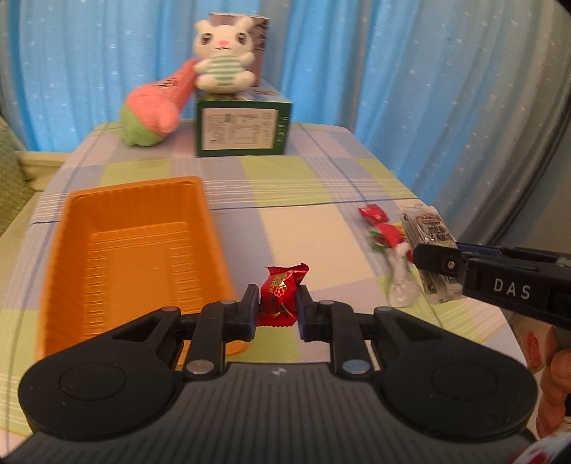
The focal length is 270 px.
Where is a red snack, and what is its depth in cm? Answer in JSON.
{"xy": [278, 311], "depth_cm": 13.8}
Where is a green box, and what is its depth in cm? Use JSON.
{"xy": [248, 121], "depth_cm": 52.1}
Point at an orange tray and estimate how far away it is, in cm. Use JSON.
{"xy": [137, 248], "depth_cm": 34.1}
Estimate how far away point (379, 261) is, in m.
0.40
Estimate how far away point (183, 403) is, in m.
0.04
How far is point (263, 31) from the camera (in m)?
0.50
